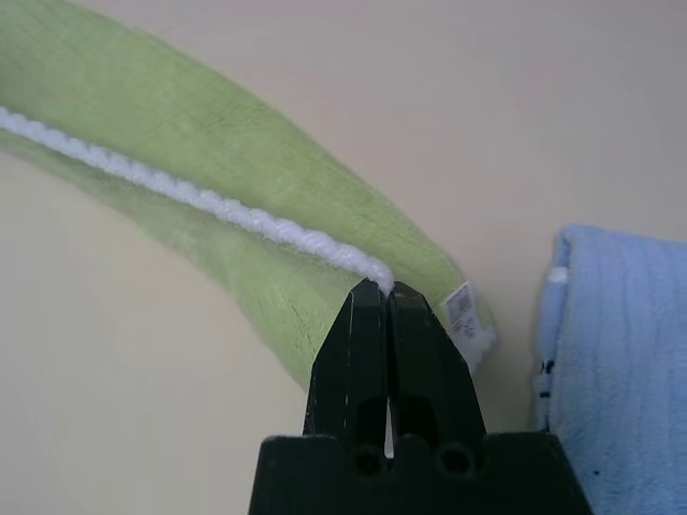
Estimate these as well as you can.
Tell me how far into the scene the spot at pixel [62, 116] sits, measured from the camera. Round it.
24 cm.
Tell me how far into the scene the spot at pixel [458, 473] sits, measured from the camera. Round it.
7 cm.
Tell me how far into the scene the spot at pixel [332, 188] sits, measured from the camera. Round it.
22 cm.
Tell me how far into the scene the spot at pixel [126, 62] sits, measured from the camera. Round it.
26 cm.
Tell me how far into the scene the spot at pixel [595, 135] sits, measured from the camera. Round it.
25 cm.
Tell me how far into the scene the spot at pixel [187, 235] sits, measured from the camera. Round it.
23 cm.
